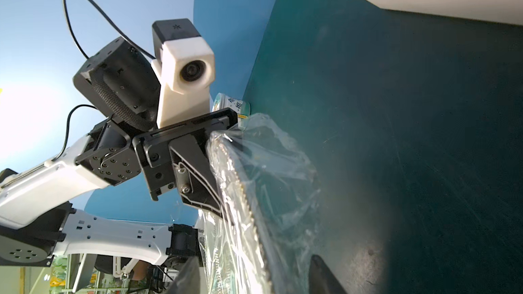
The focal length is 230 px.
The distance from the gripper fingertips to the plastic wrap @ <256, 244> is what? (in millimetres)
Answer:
18 mm
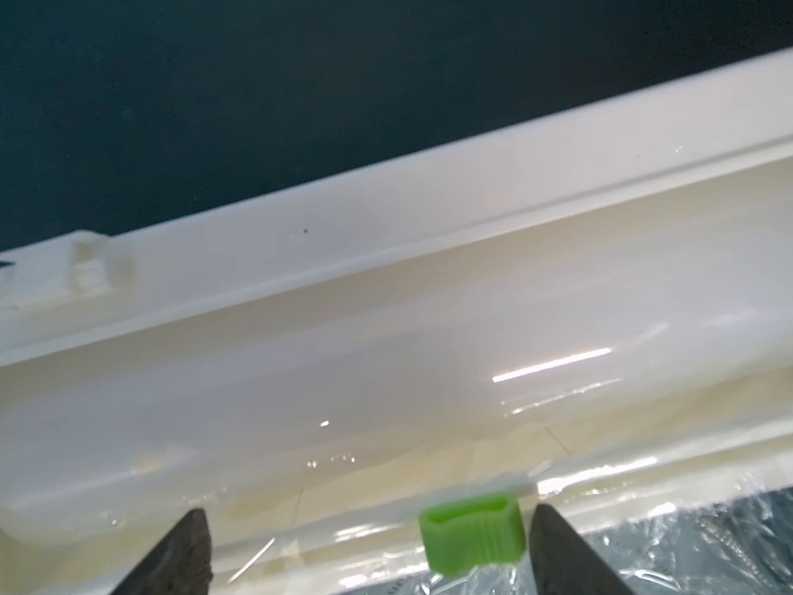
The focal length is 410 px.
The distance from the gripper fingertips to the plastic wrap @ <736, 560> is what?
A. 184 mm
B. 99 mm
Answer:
A. 184 mm
